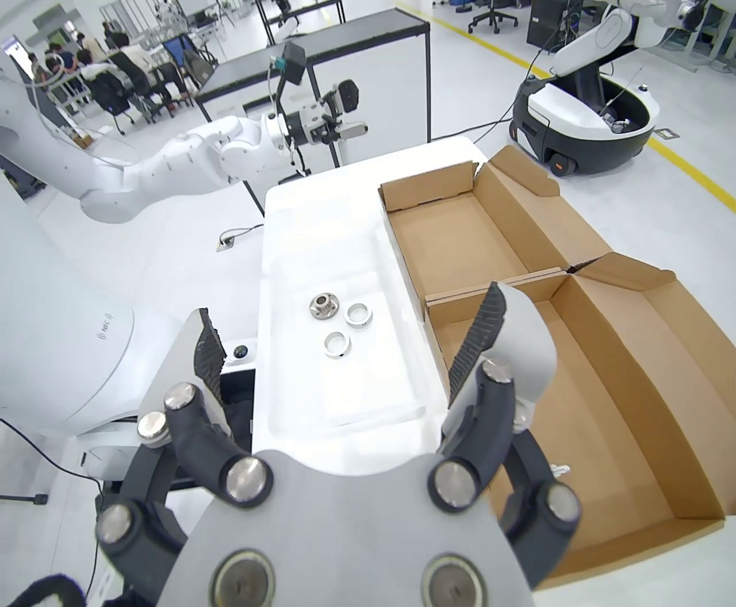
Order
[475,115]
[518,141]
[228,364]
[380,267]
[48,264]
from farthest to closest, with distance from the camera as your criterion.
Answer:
[475,115] → [518,141] → [228,364] → [380,267] → [48,264]

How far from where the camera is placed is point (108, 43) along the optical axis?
11.550 feet

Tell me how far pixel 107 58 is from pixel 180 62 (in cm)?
86.0

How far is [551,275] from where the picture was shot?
393mm

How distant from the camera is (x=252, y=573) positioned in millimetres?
45

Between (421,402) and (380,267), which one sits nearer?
(421,402)

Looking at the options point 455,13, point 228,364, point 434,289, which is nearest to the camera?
point 434,289

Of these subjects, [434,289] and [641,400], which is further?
[434,289]

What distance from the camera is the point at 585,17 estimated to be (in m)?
2.902

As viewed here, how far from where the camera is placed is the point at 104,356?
360mm

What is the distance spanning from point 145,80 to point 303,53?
4.824 metres

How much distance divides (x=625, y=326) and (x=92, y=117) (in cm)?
709.1

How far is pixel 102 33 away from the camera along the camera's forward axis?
387.4 cm

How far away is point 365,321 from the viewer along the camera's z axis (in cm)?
47.5

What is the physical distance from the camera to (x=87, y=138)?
3.898 metres

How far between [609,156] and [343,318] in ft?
6.025

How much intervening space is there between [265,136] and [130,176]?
0.946ft

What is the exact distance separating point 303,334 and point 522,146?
6.433 feet

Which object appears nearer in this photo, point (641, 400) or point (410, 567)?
point (410, 567)

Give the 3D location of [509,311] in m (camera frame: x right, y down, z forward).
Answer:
(0.049, 0.006, 0.087)

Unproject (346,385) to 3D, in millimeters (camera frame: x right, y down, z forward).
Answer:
(-17, 145, 429)

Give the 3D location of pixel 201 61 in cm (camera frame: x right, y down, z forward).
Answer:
(-193.0, -287.7, 329.9)

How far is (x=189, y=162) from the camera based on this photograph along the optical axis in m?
0.504
